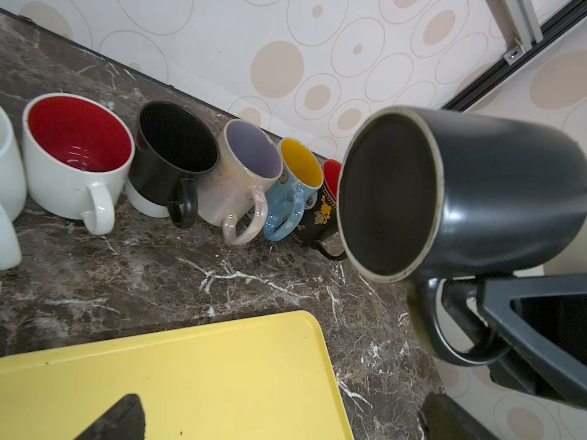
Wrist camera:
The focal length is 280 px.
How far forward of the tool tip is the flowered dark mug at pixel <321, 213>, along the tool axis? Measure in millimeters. Approx. 373 millimeters.
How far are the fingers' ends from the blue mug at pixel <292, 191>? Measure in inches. Looks like 12.8 inches.
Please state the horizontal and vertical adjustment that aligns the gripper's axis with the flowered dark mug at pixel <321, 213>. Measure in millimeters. Move 65 millimeters to the right and 66 millimeters down.
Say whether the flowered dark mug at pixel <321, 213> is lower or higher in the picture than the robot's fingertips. The flowered dark mug at pixel <321, 213> is higher in the picture.
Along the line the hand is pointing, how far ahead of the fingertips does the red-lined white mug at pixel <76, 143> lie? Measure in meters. 0.259 meters ahead.
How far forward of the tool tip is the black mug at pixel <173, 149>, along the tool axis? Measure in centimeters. Something like 30.8 centimeters.
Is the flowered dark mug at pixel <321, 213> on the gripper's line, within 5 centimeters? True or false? False.
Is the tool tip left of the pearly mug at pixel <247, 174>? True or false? False.
